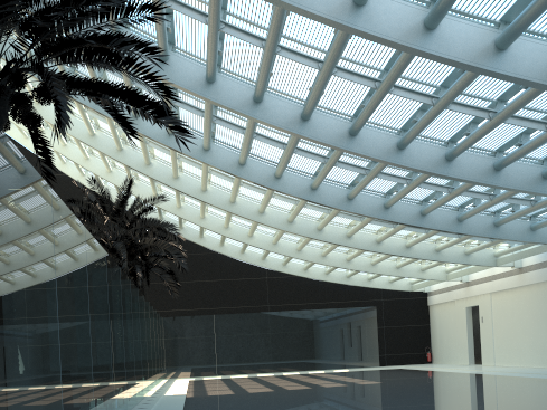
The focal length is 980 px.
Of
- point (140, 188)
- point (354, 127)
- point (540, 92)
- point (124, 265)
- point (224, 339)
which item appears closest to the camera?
point (540, 92)

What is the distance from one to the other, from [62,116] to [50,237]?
2.54 meters

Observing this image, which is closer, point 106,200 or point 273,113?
point 273,113

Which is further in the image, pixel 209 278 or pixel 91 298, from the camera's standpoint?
pixel 209 278

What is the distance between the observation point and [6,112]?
42.0ft

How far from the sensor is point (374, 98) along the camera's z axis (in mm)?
16360

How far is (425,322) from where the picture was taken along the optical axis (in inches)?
1712

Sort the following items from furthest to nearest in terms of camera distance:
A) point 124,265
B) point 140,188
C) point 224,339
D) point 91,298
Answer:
point 224,339
point 140,188
point 124,265
point 91,298

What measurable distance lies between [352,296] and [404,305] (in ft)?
7.75

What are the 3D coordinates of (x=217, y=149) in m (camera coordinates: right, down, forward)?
(-1.40, -1.36, 24.80)

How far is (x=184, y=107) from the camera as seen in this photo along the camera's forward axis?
21.9m

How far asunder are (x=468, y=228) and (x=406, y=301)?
18940 millimetres

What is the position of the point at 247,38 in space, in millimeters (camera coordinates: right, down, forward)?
(-408, -2597, 15941)

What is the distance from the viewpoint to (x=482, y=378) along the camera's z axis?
2538 cm

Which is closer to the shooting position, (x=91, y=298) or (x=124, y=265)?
(x=91, y=298)

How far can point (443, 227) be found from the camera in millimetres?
24965

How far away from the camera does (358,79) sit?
1598 cm

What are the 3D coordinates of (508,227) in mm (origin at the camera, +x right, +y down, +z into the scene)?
(6010, 590, 25112)

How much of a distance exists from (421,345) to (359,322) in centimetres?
344

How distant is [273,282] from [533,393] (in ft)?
86.6

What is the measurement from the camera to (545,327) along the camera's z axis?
1155 inches

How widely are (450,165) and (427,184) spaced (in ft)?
10.4

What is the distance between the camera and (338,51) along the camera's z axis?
14.7 m
